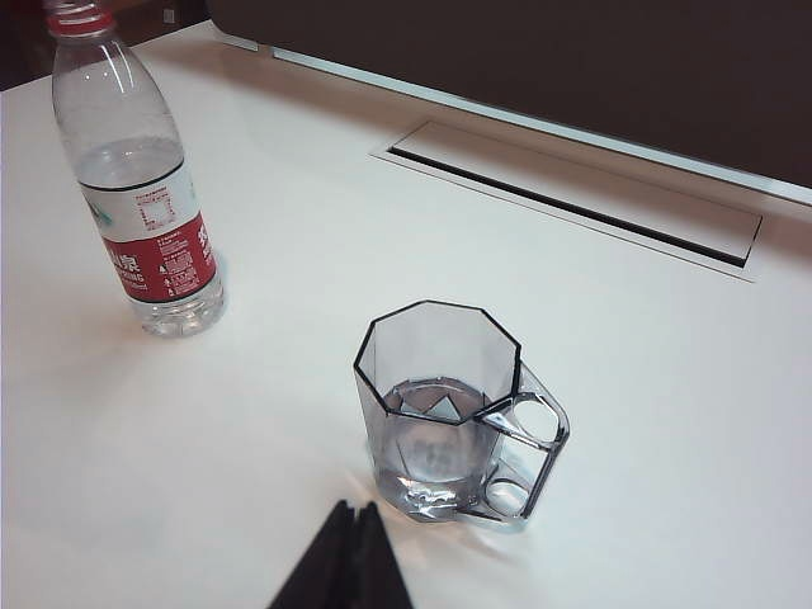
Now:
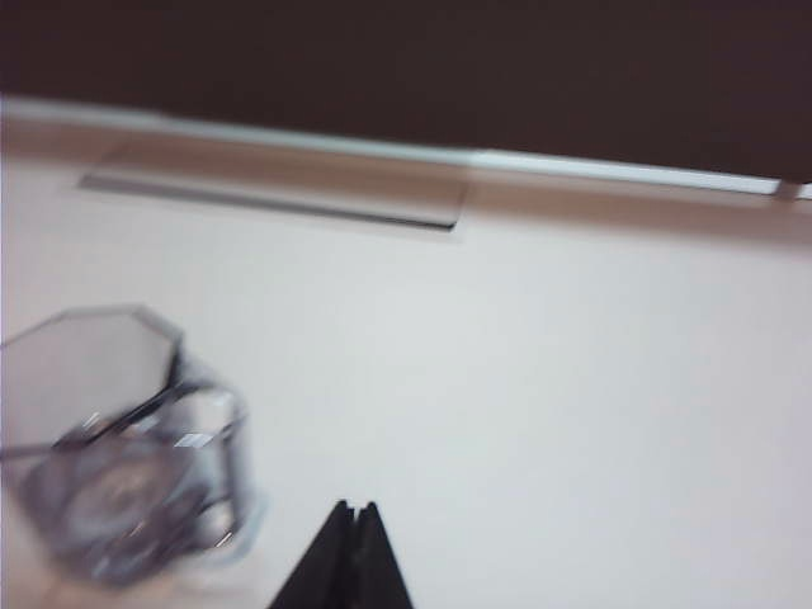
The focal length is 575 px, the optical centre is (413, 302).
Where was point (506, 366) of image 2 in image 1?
[787, 430]
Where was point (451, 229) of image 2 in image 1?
[743, 265]
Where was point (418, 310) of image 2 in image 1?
[695, 345]
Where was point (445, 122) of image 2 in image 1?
[755, 145]
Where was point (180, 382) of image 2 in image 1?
[520, 386]
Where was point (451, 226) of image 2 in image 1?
[743, 262]
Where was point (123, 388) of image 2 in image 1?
[451, 364]
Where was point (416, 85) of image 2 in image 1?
[734, 103]
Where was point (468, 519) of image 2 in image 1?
[730, 573]
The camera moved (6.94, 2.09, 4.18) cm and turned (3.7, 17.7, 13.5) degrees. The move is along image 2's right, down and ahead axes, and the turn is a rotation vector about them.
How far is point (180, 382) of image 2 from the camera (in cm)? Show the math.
In image 1: (520, 386)
Lens distortion: small
With the camera's turn undone = (520, 386) rotated by (-3.7, -17.7, -13.5) degrees = (364, 416)
Shift in x = 364 - 180 = 184 px
Pixels from centre = 364 - 413 = -49 px
Depth = (focal length * move right - pixels from centre * move ahead) / shift = (575 * 6.94 - (-49) * 4.18) / 184 = (3990.5 - (-204.82)) / 184 = 4195.32 / 184 = 22.8 cm
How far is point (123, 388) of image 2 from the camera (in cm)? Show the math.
In image 1: (451, 364)
Lens distortion: small
With the camera's turn undone = (451, 364) rotated by (-3.7, -17.7, -13.5) degrees = (290, 414)
Shift in x = 290 - 123 = 167 px
Pixels from centre = 290 - 413 = -123 px
Depth = (focal length * move right - pixels from centre * move ahead) / shift = (575 * 6.94 - (-123) * 4.18) / 167 = (3990.5 - (-514.14)) / 167 = 4504.64 / 167 = 27.0 cm
